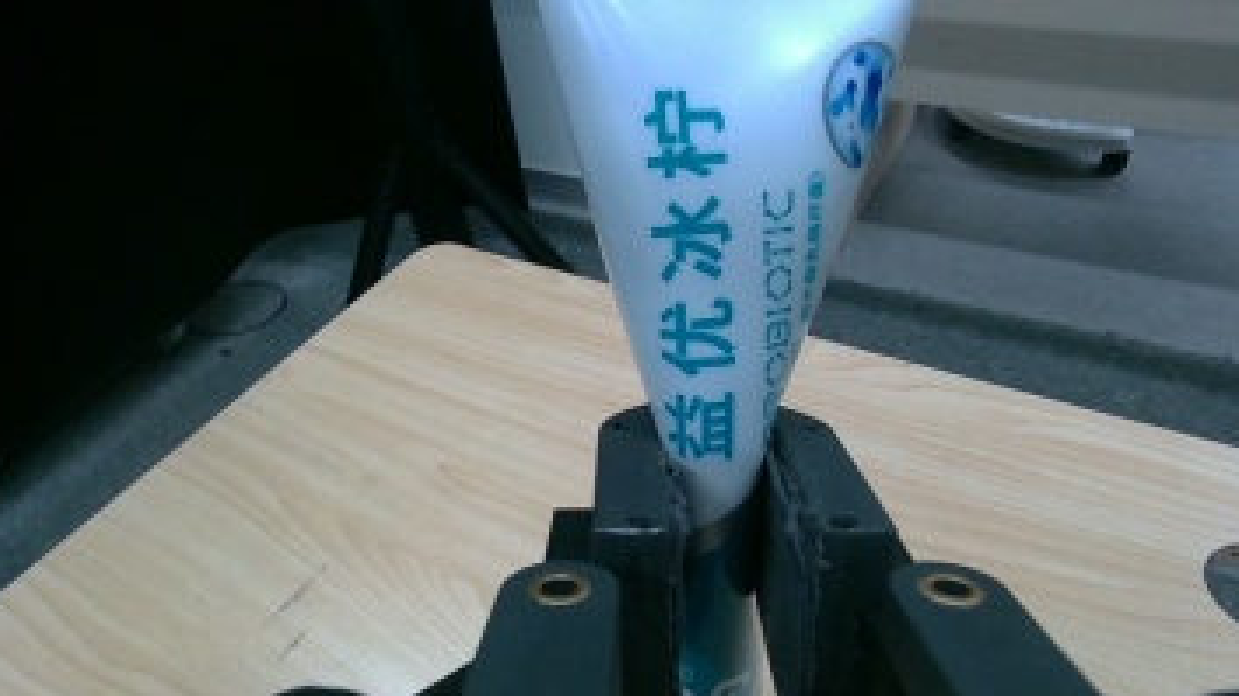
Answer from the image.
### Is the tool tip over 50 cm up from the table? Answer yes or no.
No.

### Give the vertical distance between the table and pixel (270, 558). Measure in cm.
Relative to the table, the height of pixel (270, 558) is 0.0 cm.

